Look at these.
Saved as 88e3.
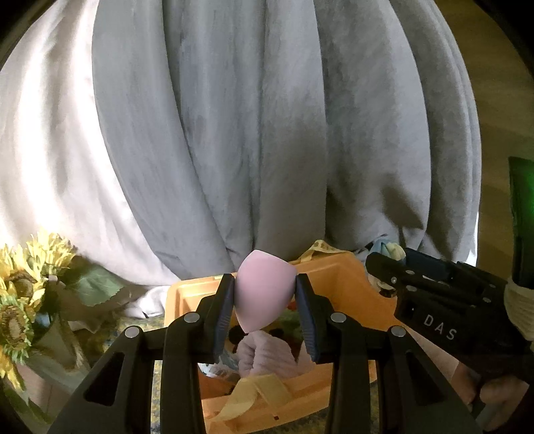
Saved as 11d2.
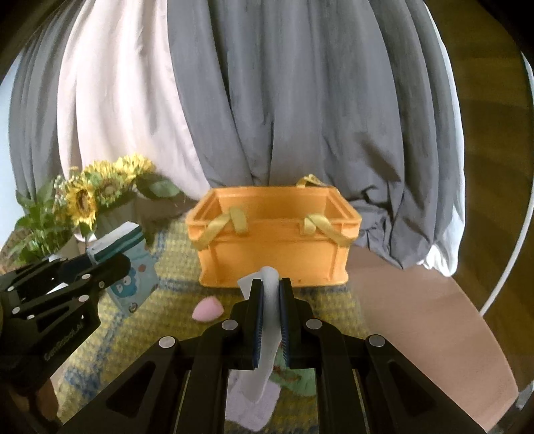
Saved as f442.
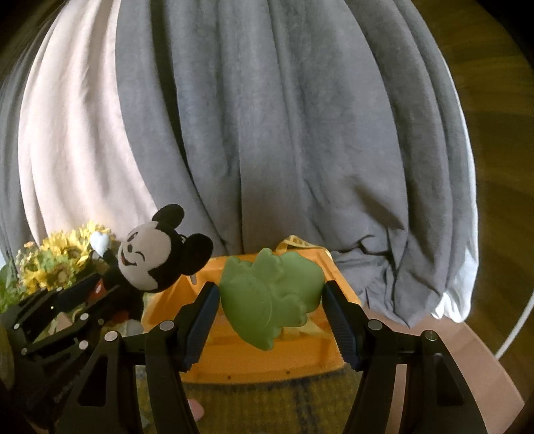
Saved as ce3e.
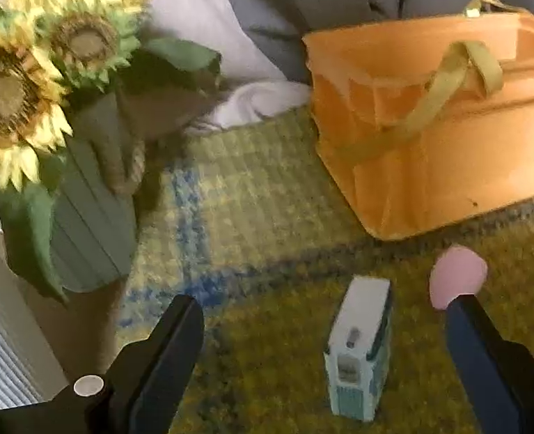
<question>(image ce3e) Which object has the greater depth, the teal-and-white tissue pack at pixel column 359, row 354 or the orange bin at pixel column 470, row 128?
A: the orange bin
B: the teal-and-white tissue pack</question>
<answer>A</answer>
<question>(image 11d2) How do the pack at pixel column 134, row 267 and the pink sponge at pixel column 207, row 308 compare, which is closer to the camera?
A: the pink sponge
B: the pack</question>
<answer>B</answer>
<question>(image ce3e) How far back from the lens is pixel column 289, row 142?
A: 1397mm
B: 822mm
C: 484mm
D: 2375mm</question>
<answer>C</answer>
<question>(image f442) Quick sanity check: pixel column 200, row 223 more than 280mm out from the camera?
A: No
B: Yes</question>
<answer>B</answer>
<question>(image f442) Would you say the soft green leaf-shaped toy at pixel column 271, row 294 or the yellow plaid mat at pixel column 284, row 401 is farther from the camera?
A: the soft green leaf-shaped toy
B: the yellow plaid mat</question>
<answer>B</answer>
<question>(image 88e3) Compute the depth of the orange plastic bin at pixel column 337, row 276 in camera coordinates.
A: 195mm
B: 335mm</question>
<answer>B</answer>
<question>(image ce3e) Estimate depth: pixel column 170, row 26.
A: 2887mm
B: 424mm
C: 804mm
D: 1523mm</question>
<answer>B</answer>
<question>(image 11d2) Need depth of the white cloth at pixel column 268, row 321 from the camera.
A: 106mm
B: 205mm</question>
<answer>A</answer>
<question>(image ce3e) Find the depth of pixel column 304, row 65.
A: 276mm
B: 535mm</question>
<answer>B</answer>
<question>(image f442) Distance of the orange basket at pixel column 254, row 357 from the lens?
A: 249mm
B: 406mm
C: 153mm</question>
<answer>A</answer>
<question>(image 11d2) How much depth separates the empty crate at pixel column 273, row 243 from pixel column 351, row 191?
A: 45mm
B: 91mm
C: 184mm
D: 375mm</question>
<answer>C</answer>
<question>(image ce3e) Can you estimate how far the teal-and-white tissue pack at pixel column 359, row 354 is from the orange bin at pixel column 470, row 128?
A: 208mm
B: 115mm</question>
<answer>A</answer>
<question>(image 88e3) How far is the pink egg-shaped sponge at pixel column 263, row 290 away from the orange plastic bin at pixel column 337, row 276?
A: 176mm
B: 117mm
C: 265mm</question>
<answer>C</answer>
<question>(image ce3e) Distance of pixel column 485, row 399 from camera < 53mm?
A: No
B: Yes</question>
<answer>A</answer>
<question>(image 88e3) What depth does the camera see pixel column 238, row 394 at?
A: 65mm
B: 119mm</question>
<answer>B</answer>
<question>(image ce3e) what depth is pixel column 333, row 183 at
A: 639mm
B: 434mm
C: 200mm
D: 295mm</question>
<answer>B</answer>
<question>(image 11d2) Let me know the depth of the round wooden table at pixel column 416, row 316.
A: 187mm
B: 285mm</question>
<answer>B</answer>
